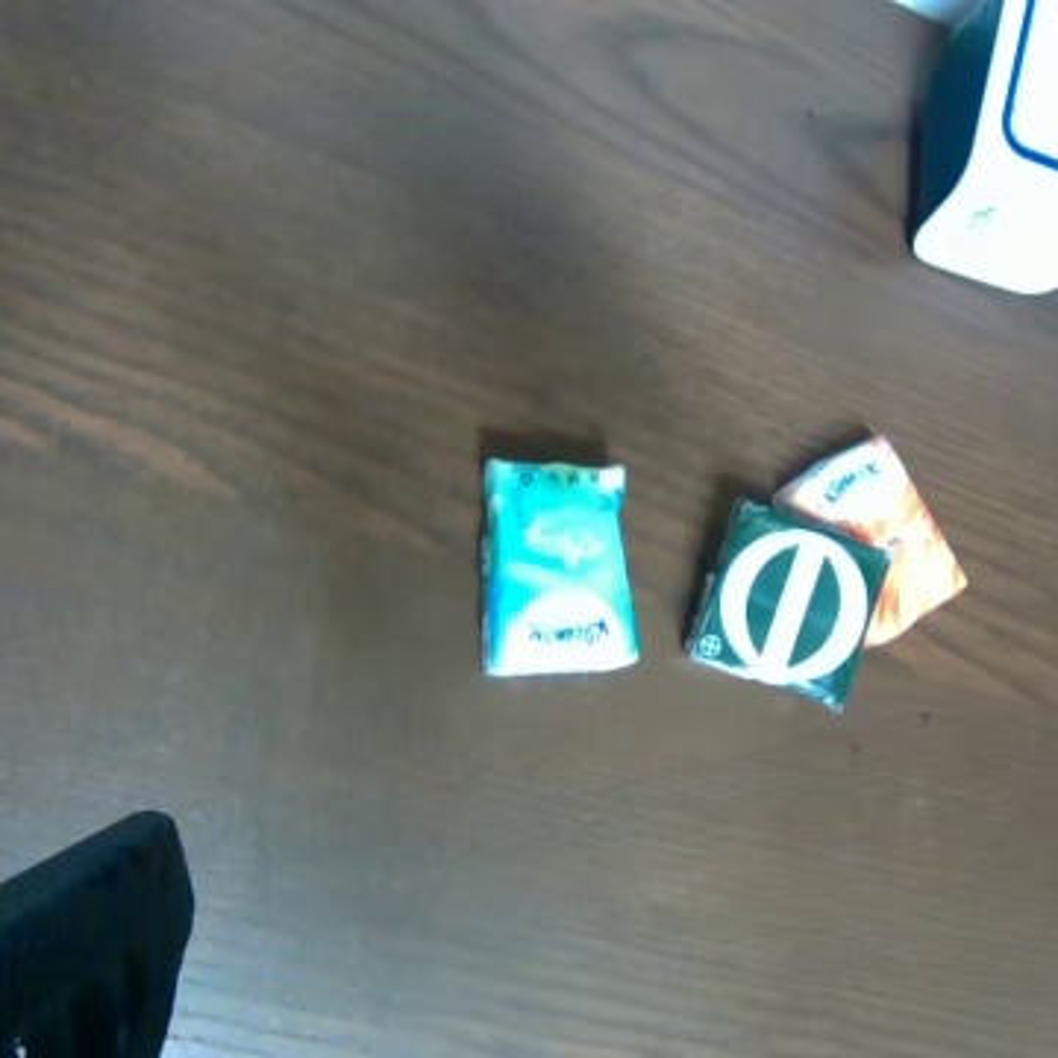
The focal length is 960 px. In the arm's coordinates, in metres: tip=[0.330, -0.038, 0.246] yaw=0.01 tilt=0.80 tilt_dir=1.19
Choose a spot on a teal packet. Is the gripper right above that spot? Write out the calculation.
Teal packet: at (559, 601)
Spot straight below the gripper: (363, 812)
Gap right in the image ~ 0.056 m
Gap up in the image ~ 0.071 m
Image right, in the arm's axes = (cos(yaw), sin(yaw)) = (cos(0.01), sin(0.01)) = (1.000, 0.010)
Image up, in the arm's axes = (-sin(yaw), cos(yaw)) = (-0.010, 1.000)
Move = gap right * image right + gap up * image up = 0.056 * (1.000, 0.010) + 0.071 * (-0.010, 1.000) = (0.055, 0.072) m
Target = tip + move = (0.330, -0.038) + (0.055, 0.072) = (0.385, 0.034) m
Distance to move = sqrt(0.055**2 + 0.072**2) = 0.091 m
Lined up (within 0.02 m)? 0.091 >= 0.02, so no
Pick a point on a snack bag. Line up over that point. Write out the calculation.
Snack bag: at (853, 489)
Spot straight below the gripper: (363, 812)
Gap right in the image ~ 0.178 m
Gap up in the image ~ 0.129 m
Image right, in the arm's axes = (cos(yaw), sin(yaw)) = (cos(0.01), sin(0.01)) = (1.000, 0.010)
Image up, in the arm's axes = (-sin(yaw), cos(yaw)) = (-0.010, 1.000)
Move = gap right * image right + gap up * image up = 0.178 * (1.000, 0.010) + 0.129 * (-0.010, 1.000) = (0.177, 0.131) m
Target = tip + move = (0.330, -0.038) + (0.177, 0.131) = (0.507, 0.093) m
Distance to move = sqrt(0.177**2 + 0.131**2) = 0.220 m
Lined up before the move (within 0.02 m)? 0.220 >= 0.02, so no
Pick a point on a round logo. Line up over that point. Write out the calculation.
Round logo: at (821, 556)
Spot straight below the gripper: (363, 812)
Gap right in the image ~ 0.153 m
Gap up in the image ~ 0.094 m
Image right, in the arm's axes = (cos(yaw), sin(yaw)) = (cos(0.01), sin(0.01)) = (1.000, 0.010)
Image up, in the arm's axes = (-sin(yaw), cos(yaw)) = (-0.010, 1.000)
Move = gap right * image right + gap up * image up = 0.153 * (1.000, 0.010) + 0.094 * (-0.010, 1.000) = (0.152, 0.096) m
Target = tip + move = (0.330, -0.038) + (0.152, 0.096) = (0.482, 0.058) m
Distance to move = sqrt(0.152**2 + 0.096**2) = 0.180 m
Lined up before the move (within 0.02 m)? 0.180 >= 0.02, so no
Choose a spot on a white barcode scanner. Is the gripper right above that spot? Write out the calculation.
White barcode scanner: at (1030, 119)
Spot straight below the gripper: (363, 812)
Gap right in the image ~ 0.247 m
Gap up in the image ~ 0.294 m
Image right, in the arm's axes = (cos(yaw), sin(yaw)) = (cos(0.01), sin(0.01)) = (1.000, 0.010)
Image up, in the arm's axes = (-sin(yaw), cos(yaw)) = (-0.010, 1.000)
Move = gap right * image right + gap up * image up = 0.247 * (1.000, 0.010) + 0.294 * (-0.010, 1.000) = (0.244, 0.296) m
Target = tip + move = (0.330, -0.038) + (0.244, 0.296) = (0.574, 0.258) m
Distance to move = sqrt(0.244**2 + 0.296**2) = 0.384 m
Lined up (within 0.02 m)? 0.384 >= 0.02, so no
